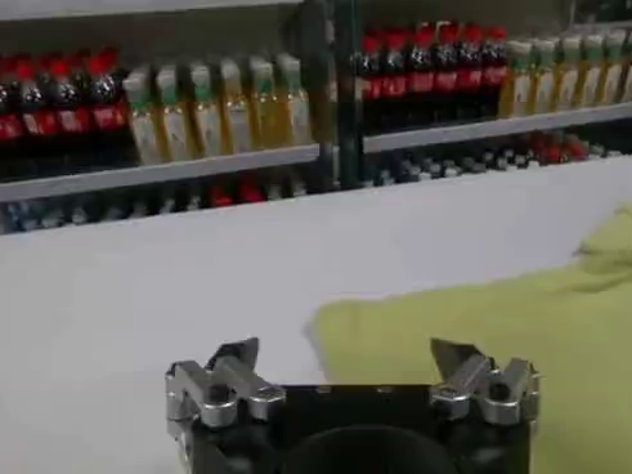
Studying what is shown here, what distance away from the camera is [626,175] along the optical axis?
589 mm

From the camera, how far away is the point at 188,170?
100.8 centimetres

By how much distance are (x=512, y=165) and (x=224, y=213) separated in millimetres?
1048

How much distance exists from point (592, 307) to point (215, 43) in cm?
115.7

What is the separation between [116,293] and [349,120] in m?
0.701

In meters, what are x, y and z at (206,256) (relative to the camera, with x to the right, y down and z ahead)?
(-0.116, 0.021, 0.453)

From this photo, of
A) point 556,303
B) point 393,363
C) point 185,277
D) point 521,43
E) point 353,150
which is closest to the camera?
point 393,363

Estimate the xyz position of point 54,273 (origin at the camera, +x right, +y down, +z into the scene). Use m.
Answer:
(-0.271, 0.038, 0.439)

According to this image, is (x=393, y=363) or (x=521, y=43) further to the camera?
(x=521, y=43)

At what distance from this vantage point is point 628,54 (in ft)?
3.896

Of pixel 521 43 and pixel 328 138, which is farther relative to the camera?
pixel 521 43

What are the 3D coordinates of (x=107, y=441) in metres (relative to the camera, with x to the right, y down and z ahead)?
(-0.126, 0.123, 0.253)

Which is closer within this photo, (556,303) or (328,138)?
(556,303)

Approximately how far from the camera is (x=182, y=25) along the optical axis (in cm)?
115.3

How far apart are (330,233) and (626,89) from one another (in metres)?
1.225

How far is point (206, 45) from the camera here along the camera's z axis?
118.8cm

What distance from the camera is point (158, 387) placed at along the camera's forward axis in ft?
0.955

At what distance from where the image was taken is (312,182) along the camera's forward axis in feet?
4.084

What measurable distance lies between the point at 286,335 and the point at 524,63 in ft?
3.648

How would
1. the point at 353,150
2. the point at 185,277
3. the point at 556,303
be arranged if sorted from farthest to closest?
the point at 353,150, the point at 185,277, the point at 556,303

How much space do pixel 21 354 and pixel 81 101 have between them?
2.495 ft

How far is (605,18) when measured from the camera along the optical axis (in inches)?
53.18

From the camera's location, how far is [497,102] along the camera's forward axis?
1169mm
